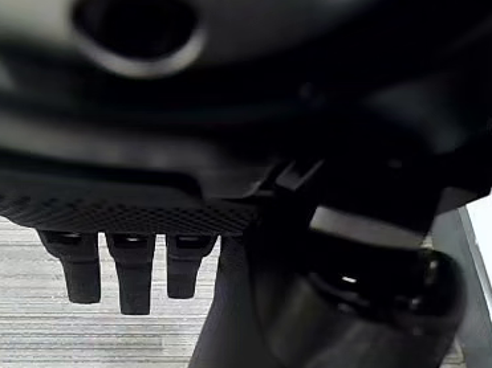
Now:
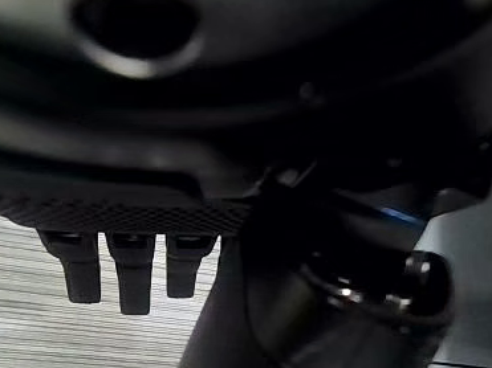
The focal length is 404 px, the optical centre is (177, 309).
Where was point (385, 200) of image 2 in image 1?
on the gripper
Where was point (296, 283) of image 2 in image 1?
on the gripper
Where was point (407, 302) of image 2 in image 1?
on the gripper
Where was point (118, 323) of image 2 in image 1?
out of view
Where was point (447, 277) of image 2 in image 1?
on the gripper
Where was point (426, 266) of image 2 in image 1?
on the gripper
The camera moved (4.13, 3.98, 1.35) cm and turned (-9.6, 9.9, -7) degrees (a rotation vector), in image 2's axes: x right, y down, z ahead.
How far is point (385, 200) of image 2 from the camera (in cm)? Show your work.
Match in image 1: it moves with the camera, so can't triangulate
Estimated depth ≈ 6.7 cm
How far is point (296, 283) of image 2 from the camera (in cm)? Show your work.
Match in image 1: it moves with the camera, so can't triangulate
Estimated depth ≈ 7.2 cm
